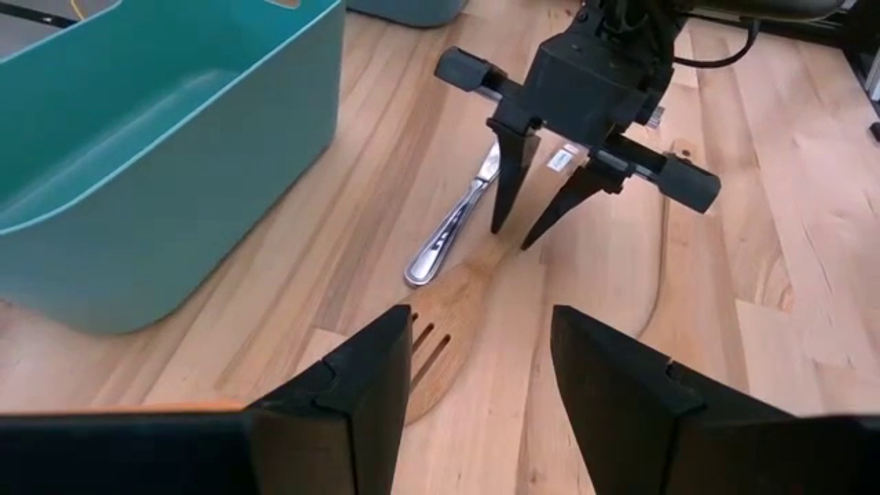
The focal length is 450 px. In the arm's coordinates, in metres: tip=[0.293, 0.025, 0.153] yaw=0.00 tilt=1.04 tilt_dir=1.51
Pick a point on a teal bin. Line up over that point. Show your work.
Teal bin: pixel (169, 103)
Where the gripper would land: (435, 478)
Error right in the picture ~ -0.226 m
Error up in the picture ~ 0.272 m
Picture right, in the arm's axes = (cos(yaw), sin(yaw)) = (cos(0.00), sin(0.00)) = (1.000, 0.000)
Picture up, in the arm's axes = (-sin(yaw), cos(yaw)) = (0.000, 1.000)
Move = error right * picture right + error up * picture up = -0.226 * (1.000, 0.000) + 0.272 * (0.000, 1.000) = (-0.226, 0.272) m
Goal = tip + move = (0.293, 0.025) + (-0.226, 0.272) = (0.067, 0.297) m
Distance to move = sqrt((-0.226)**2 + 0.272**2) = 0.354 m
Lined up to begin with (within 0.02 m)? 0.354 >= 0.02, so no
